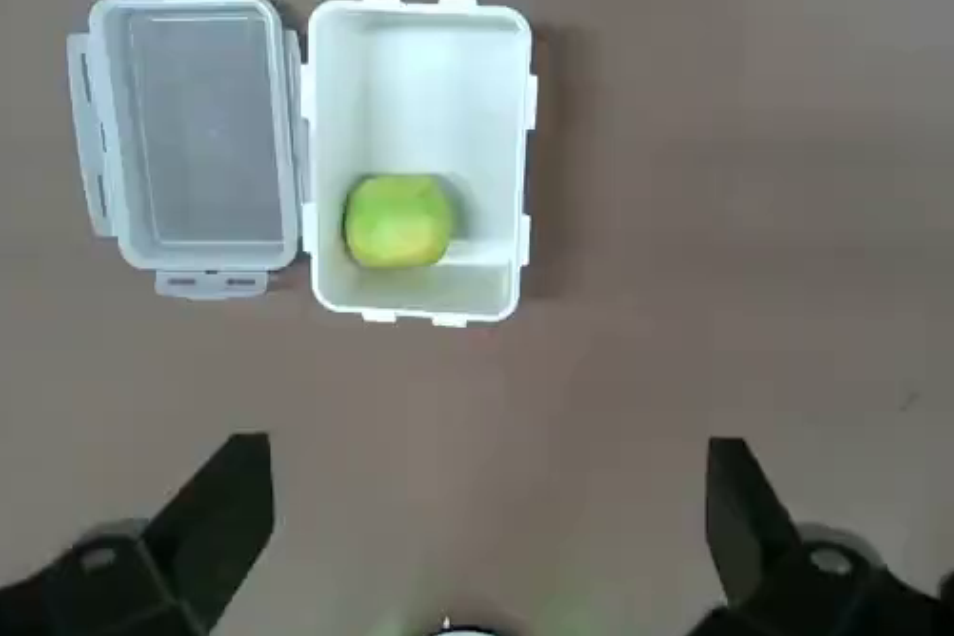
The approach depth from the fingertips to the apple at pixel (397, 219) is about 0.382 m.
The left/right displacement of the apple at pixel (397, 219) relative to the tool tip is 0.097 m to the left.
